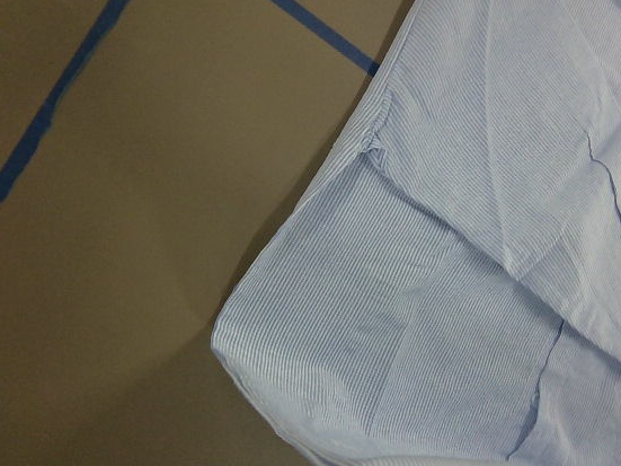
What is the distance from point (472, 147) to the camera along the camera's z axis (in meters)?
0.39

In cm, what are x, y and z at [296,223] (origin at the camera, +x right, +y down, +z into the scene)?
(-0.9, -0.6, 35.4)

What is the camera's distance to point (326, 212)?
358mm

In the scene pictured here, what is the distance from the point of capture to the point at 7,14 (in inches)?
11.56

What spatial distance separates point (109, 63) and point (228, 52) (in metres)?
0.07

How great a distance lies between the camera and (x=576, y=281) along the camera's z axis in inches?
16.80

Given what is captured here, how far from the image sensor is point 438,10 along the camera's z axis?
1.243 ft

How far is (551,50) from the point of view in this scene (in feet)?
1.35

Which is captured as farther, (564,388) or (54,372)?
(564,388)

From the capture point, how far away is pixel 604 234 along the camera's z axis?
1.426ft

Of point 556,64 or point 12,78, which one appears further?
point 556,64

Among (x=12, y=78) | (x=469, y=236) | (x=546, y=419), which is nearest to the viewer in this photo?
(x=12, y=78)

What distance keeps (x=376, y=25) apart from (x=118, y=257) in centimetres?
23.3

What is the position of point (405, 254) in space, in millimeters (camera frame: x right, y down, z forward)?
(69, 16, 380)

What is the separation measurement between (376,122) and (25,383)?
27.5 cm

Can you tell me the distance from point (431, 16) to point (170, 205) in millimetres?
228

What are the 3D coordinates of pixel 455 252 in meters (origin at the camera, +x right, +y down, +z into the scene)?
(0.110, 0.014, 0.394)

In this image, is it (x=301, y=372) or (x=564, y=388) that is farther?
(x=564, y=388)

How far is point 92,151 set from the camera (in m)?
0.31

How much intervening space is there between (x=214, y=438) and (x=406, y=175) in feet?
0.73

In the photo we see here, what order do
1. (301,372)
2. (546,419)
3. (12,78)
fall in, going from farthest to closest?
(546,419), (301,372), (12,78)

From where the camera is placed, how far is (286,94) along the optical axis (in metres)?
0.35

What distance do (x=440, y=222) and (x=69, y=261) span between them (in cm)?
25.1
